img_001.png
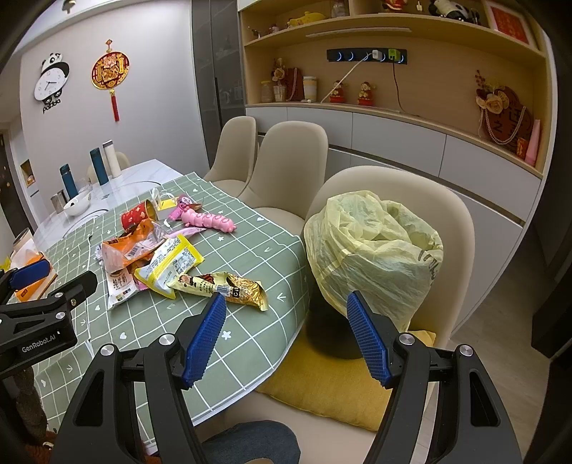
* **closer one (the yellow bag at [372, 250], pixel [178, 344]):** pixel [178, 344]
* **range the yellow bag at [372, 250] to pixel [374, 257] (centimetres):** 0.9
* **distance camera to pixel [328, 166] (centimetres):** 106.7
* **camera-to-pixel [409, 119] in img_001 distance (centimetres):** 65.2
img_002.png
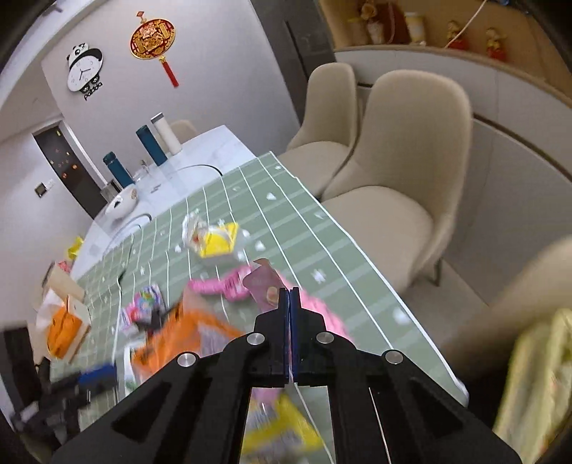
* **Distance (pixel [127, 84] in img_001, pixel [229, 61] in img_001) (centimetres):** 98.6
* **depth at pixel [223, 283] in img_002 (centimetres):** 27.2
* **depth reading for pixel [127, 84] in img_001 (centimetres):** 119.2
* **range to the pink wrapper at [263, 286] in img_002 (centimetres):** 15.3
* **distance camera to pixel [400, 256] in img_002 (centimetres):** 61.1
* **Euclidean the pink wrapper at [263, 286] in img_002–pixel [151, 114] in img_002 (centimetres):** 190.5
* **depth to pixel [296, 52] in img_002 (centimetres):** 108.3
